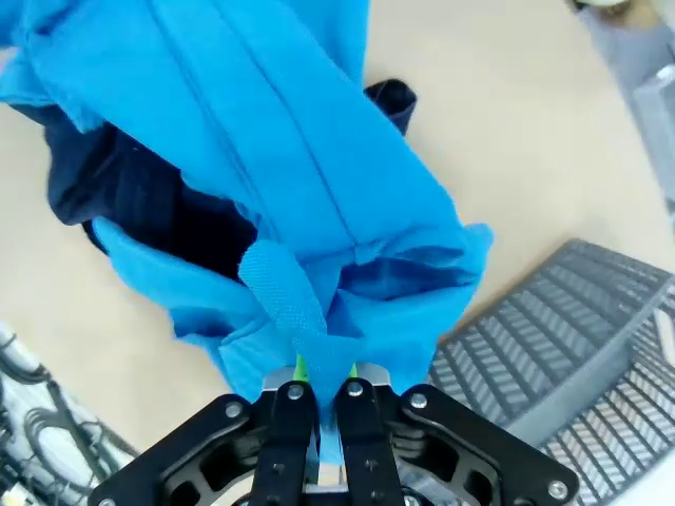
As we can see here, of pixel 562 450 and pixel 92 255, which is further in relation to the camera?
pixel 562 450

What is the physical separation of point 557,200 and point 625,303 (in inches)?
4.50

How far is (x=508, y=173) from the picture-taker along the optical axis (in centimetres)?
26.8

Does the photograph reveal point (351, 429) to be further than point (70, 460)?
No

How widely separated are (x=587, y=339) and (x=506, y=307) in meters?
0.091

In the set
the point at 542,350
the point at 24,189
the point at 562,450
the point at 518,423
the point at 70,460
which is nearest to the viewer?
the point at 518,423

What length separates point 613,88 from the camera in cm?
24.4

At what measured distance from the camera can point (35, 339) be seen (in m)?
0.301

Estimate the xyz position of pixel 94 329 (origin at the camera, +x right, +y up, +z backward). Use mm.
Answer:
(-221, -62, -298)

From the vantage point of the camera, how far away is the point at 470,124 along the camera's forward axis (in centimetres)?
25.6

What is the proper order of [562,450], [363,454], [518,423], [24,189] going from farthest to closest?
1. [562,450]
2. [24,189]
3. [518,423]
4. [363,454]

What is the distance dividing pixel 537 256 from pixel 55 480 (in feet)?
3.036

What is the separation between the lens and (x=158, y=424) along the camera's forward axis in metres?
0.333

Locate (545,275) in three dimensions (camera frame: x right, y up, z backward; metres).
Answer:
(0.166, -0.011, -0.278)

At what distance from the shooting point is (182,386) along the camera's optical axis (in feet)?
1.045

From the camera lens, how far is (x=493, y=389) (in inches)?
8.96

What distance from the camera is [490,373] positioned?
0.242m

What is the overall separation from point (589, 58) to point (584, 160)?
89 mm

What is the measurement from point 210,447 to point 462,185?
24.4cm

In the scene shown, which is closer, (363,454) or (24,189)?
(363,454)

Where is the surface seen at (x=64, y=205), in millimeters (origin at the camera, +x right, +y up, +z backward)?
(-189, 39, -218)

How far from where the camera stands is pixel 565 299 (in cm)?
23.9

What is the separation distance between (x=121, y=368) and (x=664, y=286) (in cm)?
43.1
